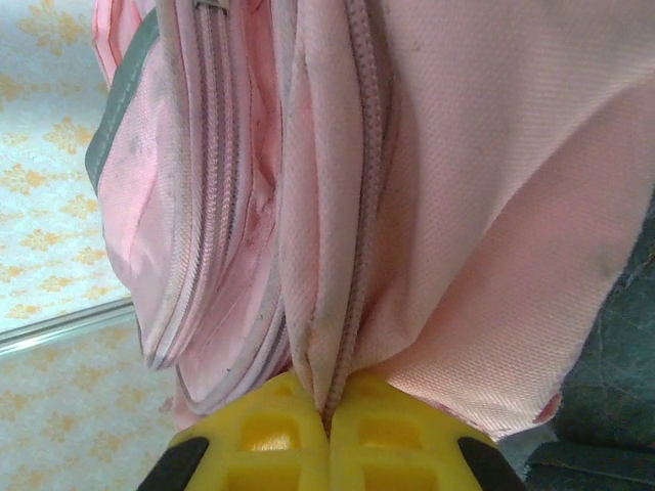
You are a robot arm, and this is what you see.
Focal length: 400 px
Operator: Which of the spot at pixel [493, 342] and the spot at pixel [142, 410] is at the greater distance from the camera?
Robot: The spot at pixel [142, 410]
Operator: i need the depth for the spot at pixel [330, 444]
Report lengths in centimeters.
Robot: 6.2 cm
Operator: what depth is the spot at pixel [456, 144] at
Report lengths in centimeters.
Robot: 6.8 cm
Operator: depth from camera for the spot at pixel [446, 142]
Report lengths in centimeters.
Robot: 6.8 cm
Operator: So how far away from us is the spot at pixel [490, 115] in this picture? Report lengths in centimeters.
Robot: 6.7 cm
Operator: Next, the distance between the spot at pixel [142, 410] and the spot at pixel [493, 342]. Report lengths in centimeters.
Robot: 89.5 cm
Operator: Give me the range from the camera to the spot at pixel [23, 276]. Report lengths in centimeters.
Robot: 67.2 cm
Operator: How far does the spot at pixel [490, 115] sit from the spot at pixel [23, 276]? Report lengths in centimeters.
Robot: 82.3 cm
